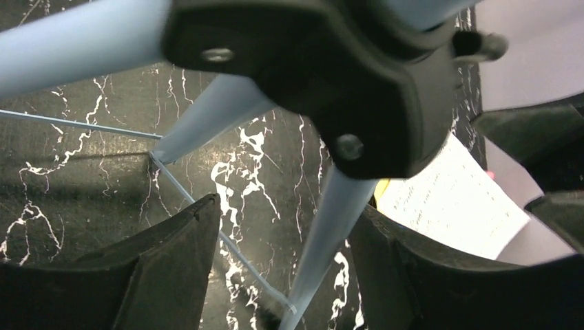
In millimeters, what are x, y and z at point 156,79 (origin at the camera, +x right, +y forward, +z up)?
(-120, 273, 82)

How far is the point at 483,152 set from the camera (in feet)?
1.86

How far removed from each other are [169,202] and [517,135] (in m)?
0.30

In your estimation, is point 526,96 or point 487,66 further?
point 487,66

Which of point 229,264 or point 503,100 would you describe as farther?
point 503,100

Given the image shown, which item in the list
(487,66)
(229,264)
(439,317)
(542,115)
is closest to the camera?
(439,317)

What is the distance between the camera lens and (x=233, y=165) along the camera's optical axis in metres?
0.30

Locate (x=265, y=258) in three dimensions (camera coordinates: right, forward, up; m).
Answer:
(-0.022, 0.315, -0.095)

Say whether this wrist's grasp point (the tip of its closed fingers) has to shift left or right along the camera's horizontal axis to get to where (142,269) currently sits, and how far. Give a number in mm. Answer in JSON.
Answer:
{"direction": "left", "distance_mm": 32}

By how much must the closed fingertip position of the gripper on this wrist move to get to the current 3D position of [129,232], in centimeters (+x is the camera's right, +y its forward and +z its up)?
(-13.1, 10.2, -3.7)

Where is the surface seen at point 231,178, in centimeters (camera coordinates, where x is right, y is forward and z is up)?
(-5.6, 30.3, -1.1)

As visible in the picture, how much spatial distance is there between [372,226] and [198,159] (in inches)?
8.54

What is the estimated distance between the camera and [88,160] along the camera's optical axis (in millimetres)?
240

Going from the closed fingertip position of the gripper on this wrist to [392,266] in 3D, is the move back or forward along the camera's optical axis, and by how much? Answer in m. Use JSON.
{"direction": "back", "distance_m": 0.062}

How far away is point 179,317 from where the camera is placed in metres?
0.10

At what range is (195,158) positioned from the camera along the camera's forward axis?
286 mm

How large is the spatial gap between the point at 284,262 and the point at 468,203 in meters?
0.37

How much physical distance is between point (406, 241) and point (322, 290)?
28.7 cm

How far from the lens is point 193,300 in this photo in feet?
0.36

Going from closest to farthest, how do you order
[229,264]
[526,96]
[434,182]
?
[229,264] < [434,182] < [526,96]

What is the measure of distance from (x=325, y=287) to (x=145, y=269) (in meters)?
0.31

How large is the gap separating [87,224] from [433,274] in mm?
259

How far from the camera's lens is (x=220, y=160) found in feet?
0.98

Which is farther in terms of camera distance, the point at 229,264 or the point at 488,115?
the point at 229,264

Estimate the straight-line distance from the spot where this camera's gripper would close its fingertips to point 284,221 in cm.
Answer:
18.6

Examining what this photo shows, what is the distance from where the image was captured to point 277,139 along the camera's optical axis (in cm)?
33.4

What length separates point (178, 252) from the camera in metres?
0.09
